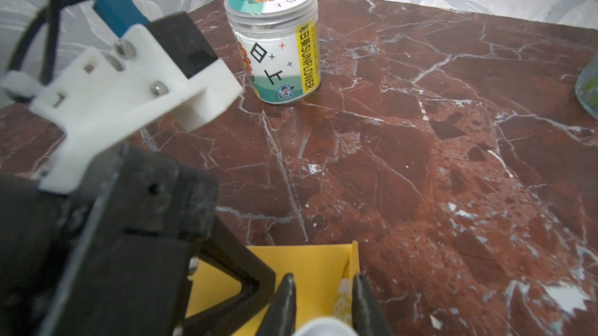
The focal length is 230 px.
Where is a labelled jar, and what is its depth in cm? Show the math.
Pixel: (276, 44)
Opposite edges: (239, 47), (317, 36)
Apparent size = √((317 - 239)² + (47 - 36)²) = 79 px
Physical size ≈ 7.3 cm
Distance from the camera = focal length · physical size / apparent size = 230 · 7.3 / 79 = 21.3 cm
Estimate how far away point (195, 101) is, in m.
0.111
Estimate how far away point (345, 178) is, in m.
0.188
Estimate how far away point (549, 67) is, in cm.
26.5
